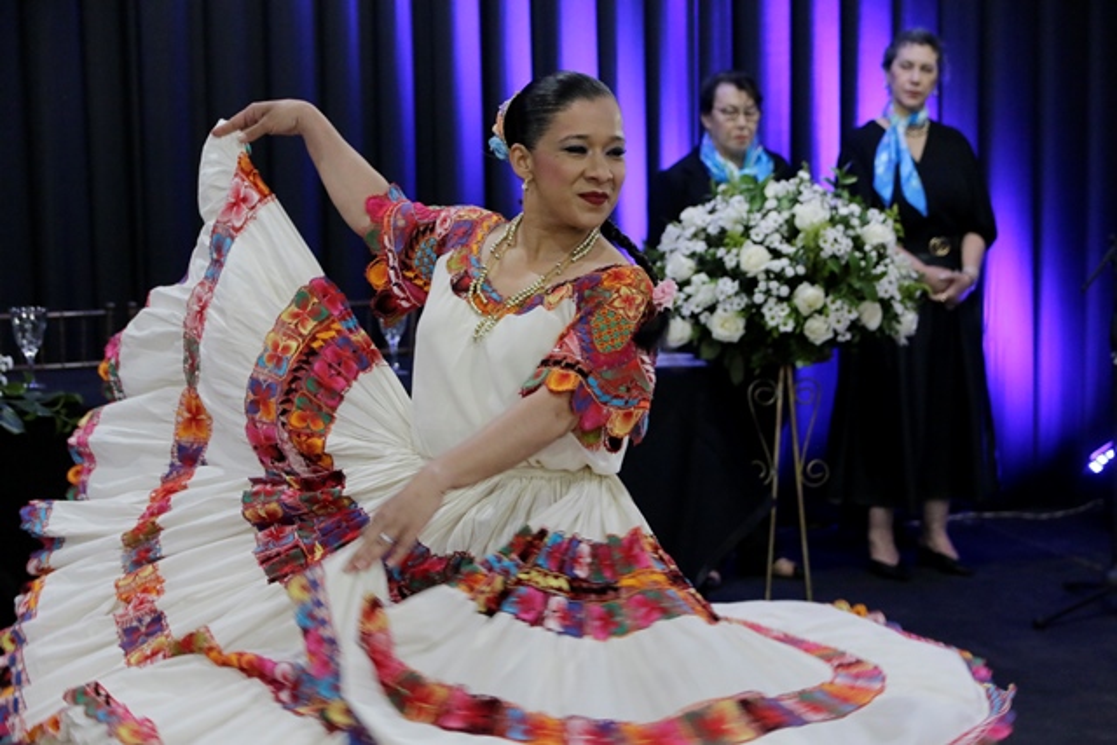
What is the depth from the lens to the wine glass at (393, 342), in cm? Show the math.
Opposite edges: (393, 319), (399, 370)
True size across the line of sight ≈ 13.4 cm
Size in pixels = √((399 - 393)² + (370 - 319)²) = 51 px
Focal length ≈ 1590 px
Distance = focal length · true size / size in pixels = 1590 · 13.4 / 51 = 417.8 cm
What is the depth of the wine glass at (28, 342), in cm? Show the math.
Opposite edges: (28, 306), (28, 388)
True size across the line of sight ≈ 21.6 cm
Size in pixels = 388 - 306 = 82 px
Distance = focal length · true size / size in pixels = 1590 · 21.6 / 82 = 418.8 cm
